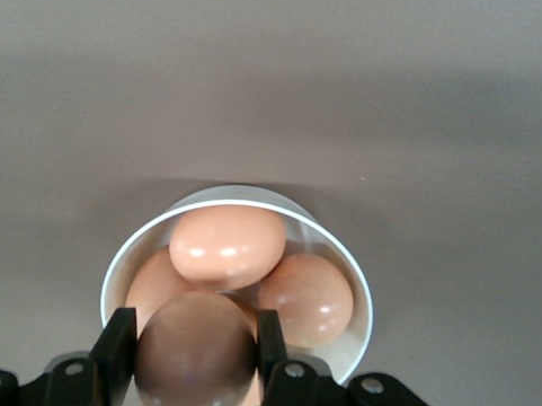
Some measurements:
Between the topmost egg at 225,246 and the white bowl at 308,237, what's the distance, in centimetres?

Going straight from the topmost egg at 225,246 to the white bowl at 308,237 covers 4.7 cm.

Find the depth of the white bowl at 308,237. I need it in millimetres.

The white bowl at 308,237 has a depth from the camera of 200 mm.

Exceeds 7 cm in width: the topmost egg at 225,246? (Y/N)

N

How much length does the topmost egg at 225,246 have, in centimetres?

End to end, the topmost egg at 225,246 spans about 4.9 cm.

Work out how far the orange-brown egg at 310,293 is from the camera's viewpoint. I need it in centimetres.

The orange-brown egg at 310,293 appears at a camera distance of 18.3 cm.

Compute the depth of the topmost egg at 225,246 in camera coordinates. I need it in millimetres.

The estimated depth of the topmost egg at 225,246 from the camera is 173 mm.

